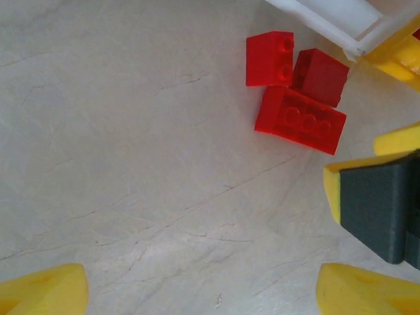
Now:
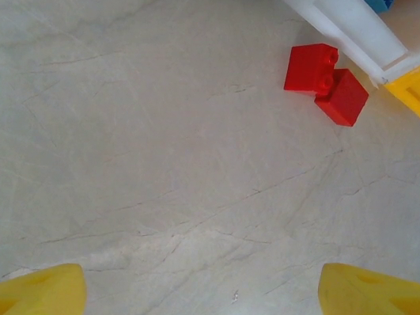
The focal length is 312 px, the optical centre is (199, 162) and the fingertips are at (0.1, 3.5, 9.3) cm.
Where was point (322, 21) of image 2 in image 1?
out of view
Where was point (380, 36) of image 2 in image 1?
[345, 3]
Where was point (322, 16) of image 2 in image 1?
out of view
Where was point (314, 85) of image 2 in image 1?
[271, 77]
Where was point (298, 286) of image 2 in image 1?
[292, 284]
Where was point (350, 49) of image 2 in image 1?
[315, 21]
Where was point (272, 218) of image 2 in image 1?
[251, 214]
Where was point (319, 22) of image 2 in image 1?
out of view
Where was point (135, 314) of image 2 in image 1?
out of view
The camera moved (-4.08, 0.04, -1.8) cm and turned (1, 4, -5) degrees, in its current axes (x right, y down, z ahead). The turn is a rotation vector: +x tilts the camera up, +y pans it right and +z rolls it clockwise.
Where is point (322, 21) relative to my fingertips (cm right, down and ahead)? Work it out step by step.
Same point in image 1: out of view, so can't triangulate
Depth: about 19.4 cm
Right of the camera = (x - centre x) * depth / focal length = (322 - 199) * 19.4 / 312 = 7.6 cm
Down from the camera = (y - centre y) * depth / focal length = (21 - 162) * 19.4 / 312 = -8.8 cm
Offset = (right, down, depth) - fingertips = (7.6, -8.8, 19.4) - (0.1, 3.5, 9.3) = (7.5, -12.3, 10.1) cm
If I closed now, would that point be between the fingertips? no
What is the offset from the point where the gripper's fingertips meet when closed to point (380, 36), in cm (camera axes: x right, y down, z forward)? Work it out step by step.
Same point in image 1: (345, 3)
Lens distortion: small
Without the rotation = (345, 3) rotated by (-1, -4, 5) degrees = (331, 26)
Disparity in x = 331 - 380 = -49 px
Pixels from centre = 331 - 199 = 132 px
Depth = (focal length * move right - pixels from centre * move ahead) / disparity = (312 * (-4.08) - 132 * (-1.8)) / (-49) = (-1272.96 - (-237.6)) / (-49) = -1035.36 / (-49) = 21.1 cm
Right of the camera: about 12.4 cm
Down from the camera: about -8.6 cm
Offset = (right, down, depth) - fingertips = (12.4, -8.6, 21.1) - (0.1, 3.5, 9.3) = (12.3, -12.1, 11.8) cm
If I closed now, would that point be between the fingertips? no
